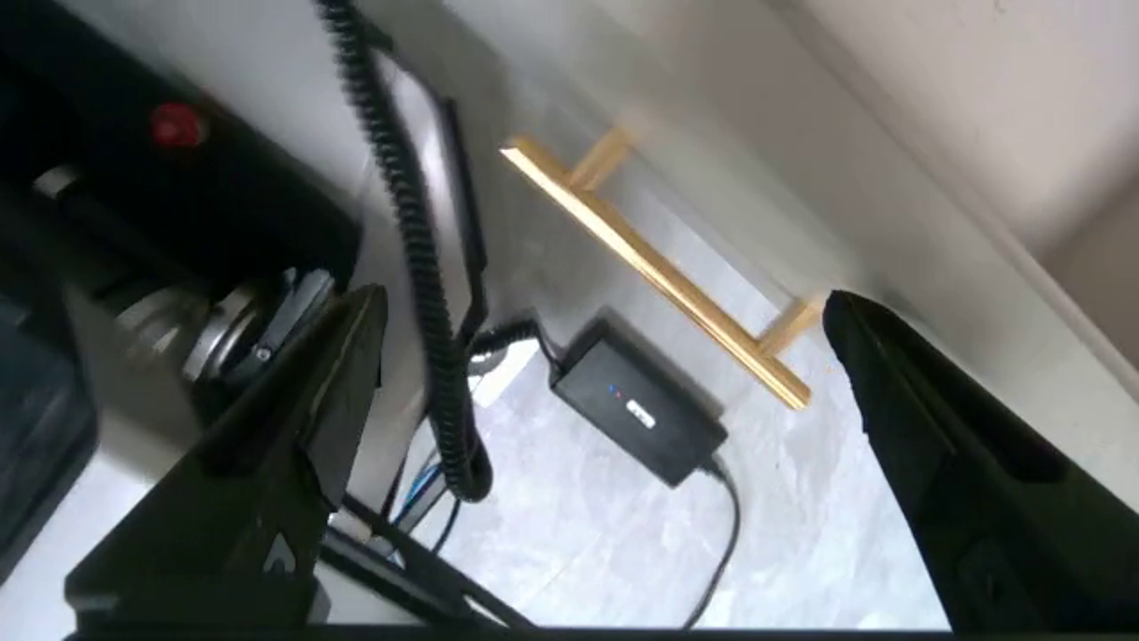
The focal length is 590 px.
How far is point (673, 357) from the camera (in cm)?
67.9
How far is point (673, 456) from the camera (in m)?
0.709
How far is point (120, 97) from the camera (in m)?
0.396
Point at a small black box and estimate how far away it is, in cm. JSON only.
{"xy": [614, 385], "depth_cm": 67.8}
